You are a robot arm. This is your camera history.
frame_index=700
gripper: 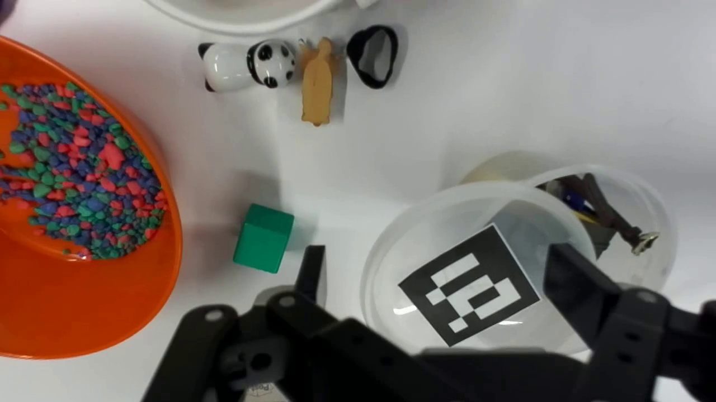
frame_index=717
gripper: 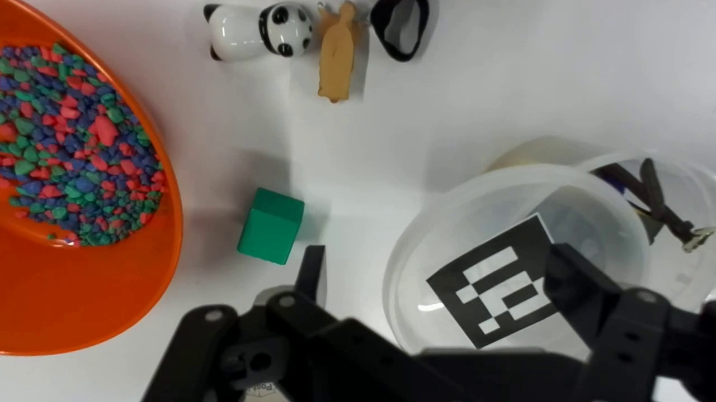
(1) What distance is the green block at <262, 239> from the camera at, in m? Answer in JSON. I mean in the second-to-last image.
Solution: {"estimate_m": 0.249}
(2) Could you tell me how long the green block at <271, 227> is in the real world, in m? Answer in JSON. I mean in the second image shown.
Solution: {"estimate_m": 0.040}
